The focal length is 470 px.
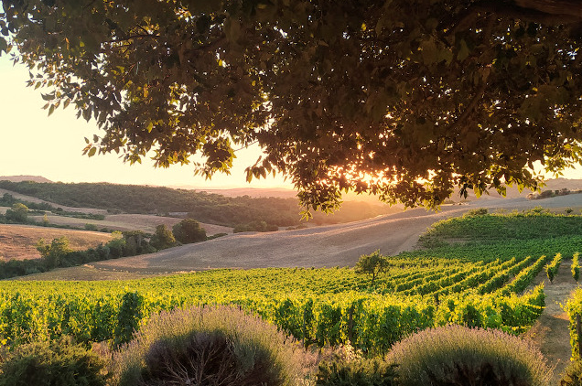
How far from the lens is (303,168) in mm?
8115

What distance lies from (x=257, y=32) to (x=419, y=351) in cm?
507

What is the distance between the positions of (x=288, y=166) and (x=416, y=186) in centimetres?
237

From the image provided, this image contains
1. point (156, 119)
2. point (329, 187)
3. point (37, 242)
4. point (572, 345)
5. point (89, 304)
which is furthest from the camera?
point (37, 242)

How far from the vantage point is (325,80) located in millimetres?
5612

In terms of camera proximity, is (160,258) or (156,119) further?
(160,258)

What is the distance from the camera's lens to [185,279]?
156 ft

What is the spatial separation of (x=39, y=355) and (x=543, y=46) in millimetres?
7929

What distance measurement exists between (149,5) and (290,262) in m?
66.6

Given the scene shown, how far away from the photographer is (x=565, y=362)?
13.7 m

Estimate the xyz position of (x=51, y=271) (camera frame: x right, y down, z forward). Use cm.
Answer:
(-3221, 1053, 6228)

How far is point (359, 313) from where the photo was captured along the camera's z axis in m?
14.5

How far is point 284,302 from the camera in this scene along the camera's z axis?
16174 mm

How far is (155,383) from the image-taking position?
701 centimetres

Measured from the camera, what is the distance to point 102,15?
14.6 feet

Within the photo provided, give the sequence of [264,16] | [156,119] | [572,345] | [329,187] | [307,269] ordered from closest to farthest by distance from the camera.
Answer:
[264,16] → [156,119] → [329,187] → [572,345] → [307,269]

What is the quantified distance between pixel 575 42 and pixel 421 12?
3476 millimetres

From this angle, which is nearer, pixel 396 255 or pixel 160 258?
pixel 396 255

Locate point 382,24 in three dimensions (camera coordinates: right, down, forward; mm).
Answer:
(872, -1621, 4561)

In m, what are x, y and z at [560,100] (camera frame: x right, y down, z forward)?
(2.71, -0.93, 4.83)

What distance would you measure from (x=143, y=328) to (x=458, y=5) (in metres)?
7.89

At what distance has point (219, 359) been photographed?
7056 millimetres

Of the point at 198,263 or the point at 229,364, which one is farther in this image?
the point at 198,263
